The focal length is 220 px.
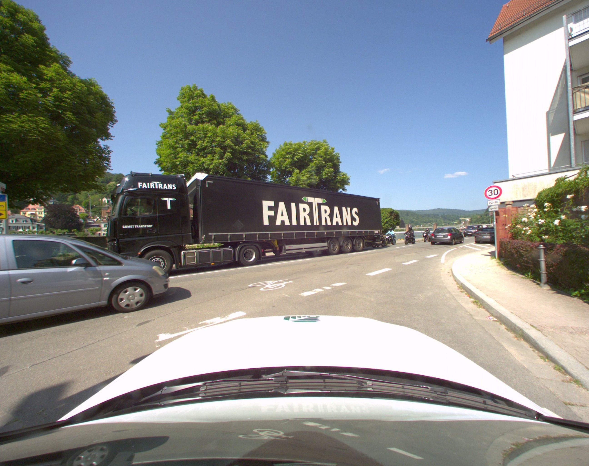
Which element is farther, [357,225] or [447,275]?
[357,225]

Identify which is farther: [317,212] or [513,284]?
[317,212]

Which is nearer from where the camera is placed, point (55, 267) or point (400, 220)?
point (55, 267)

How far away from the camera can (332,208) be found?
552 inches

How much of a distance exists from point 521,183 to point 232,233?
12.3m

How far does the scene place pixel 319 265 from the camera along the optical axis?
956cm

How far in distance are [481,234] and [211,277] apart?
2132 centimetres

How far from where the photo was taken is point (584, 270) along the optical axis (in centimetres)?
373

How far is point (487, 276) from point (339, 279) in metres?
3.90

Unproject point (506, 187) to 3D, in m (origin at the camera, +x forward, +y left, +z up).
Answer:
(9.08, -8.55, 1.78)

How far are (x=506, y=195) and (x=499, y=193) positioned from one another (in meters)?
0.44

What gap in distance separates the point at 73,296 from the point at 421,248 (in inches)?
690

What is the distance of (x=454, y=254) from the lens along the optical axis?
12073 millimetres

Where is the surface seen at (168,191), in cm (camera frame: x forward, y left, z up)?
(841, 498, 151)

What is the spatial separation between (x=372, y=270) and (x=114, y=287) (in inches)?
290

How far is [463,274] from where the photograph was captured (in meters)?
6.42

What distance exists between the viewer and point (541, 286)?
15.3 feet

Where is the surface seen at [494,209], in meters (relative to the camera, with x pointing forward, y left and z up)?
(9.16, -8.12, 0.90)

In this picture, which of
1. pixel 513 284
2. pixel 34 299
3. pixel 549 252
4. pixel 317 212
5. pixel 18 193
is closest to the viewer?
pixel 34 299

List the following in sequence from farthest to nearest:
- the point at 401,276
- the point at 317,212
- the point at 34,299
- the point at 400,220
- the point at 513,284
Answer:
the point at 400,220
the point at 317,212
the point at 401,276
the point at 513,284
the point at 34,299

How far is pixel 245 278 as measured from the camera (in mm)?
7270

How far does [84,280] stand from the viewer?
4008mm

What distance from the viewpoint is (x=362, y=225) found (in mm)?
15971
